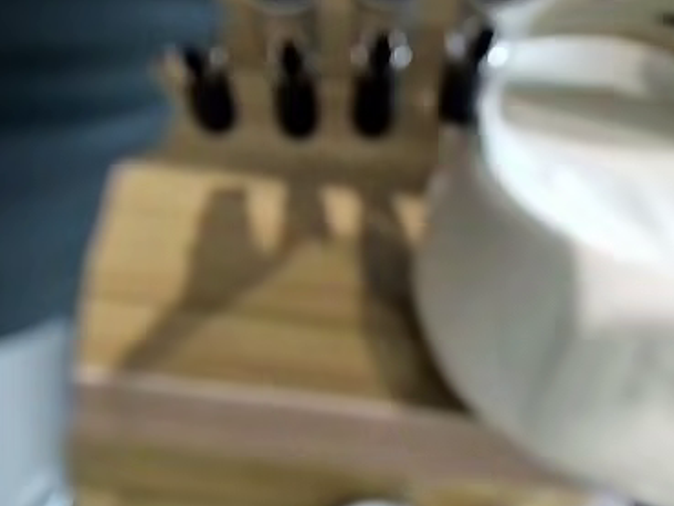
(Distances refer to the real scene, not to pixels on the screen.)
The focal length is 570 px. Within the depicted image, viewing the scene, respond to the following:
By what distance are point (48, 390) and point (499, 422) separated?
10.9cm

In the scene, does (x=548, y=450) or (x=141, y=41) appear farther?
(x=548, y=450)

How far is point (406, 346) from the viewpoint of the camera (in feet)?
0.565

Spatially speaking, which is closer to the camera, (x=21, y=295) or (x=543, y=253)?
(x=21, y=295)

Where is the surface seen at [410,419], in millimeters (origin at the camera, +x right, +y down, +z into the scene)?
(20, 45, 160)

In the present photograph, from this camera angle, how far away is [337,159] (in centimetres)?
22.4

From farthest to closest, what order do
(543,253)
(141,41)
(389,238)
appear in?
(389,238) > (543,253) > (141,41)

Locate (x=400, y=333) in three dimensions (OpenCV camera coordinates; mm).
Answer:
(19, 24, 175)

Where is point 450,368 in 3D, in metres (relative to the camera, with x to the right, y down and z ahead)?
(0.031, 0.032, 0.160)

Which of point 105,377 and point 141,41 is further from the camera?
point 105,377

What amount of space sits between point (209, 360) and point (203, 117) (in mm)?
68

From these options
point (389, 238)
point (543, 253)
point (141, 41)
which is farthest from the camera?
point (389, 238)

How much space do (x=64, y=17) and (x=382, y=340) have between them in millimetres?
135

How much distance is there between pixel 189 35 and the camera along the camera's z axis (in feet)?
0.209

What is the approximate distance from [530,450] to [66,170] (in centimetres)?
12.9

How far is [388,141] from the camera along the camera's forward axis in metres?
0.232

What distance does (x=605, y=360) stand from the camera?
0.421 ft

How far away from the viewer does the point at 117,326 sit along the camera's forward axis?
0.567 ft

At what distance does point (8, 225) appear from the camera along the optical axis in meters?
0.063

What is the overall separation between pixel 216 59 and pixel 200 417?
9.6cm

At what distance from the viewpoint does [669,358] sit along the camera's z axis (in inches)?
4.90

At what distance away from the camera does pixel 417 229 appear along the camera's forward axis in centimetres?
20.1

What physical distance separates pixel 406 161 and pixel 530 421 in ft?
0.377
